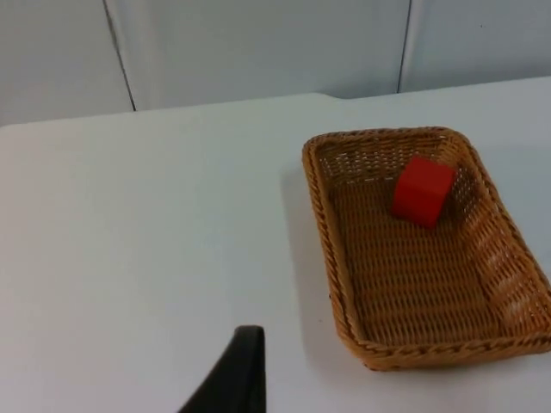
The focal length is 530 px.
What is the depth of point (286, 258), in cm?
56.0
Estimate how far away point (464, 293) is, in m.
0.506
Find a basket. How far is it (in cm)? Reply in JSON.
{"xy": [320, 216], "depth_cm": 51.6}
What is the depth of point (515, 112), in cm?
74.8
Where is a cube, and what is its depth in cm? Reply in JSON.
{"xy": [422, 190], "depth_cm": 53.5}
